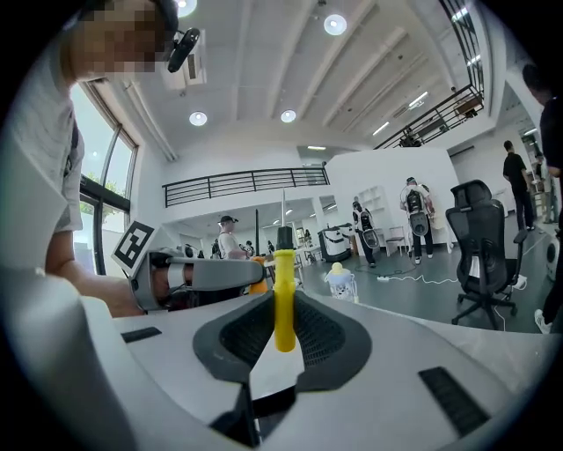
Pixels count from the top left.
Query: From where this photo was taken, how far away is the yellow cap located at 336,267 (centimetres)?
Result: about 43.5 centimetres
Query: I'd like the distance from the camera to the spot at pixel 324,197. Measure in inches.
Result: about 190.5 inches
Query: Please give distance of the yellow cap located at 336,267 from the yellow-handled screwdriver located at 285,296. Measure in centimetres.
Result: about 38.6 centimetres
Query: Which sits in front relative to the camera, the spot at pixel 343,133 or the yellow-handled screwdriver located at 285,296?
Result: the yellow-handled screwdriver located at 285,296
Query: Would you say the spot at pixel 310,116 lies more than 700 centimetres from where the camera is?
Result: no
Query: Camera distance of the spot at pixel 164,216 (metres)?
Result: about 3.154 metres
